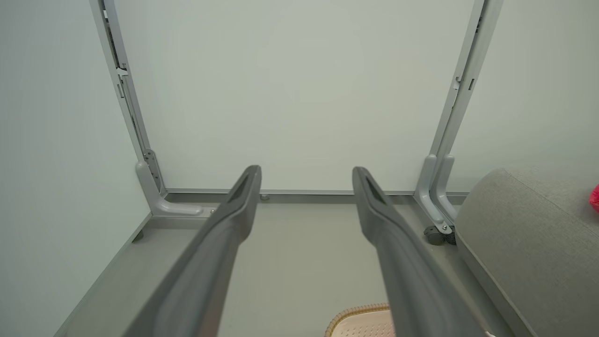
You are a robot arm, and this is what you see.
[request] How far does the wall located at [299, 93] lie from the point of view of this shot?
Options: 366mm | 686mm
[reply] 686mm
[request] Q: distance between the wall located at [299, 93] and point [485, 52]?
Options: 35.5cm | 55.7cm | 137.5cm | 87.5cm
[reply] 55.7cm
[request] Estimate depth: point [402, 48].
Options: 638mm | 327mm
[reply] 638mm
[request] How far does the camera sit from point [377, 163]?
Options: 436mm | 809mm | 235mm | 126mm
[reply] 809mm
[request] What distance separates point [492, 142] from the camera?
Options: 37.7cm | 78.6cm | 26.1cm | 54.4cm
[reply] 78.6cm
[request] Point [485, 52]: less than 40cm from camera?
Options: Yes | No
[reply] No
